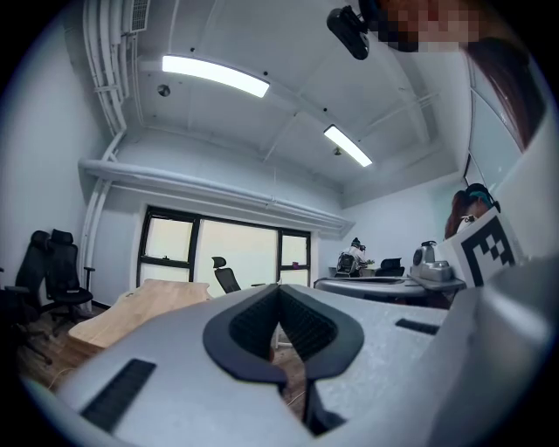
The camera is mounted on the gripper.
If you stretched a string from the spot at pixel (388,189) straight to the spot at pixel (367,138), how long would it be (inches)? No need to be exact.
53 inches
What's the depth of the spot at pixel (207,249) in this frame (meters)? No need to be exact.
About 2.16 meters.
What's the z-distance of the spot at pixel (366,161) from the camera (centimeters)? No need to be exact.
That's 205 centimeters.
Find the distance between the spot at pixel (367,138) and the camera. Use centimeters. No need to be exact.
Close to 214 centimeters.
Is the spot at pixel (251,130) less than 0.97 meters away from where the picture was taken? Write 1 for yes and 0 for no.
0
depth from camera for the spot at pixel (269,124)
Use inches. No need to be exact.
The spot at pixel (269,124) sits about 79 inches away.
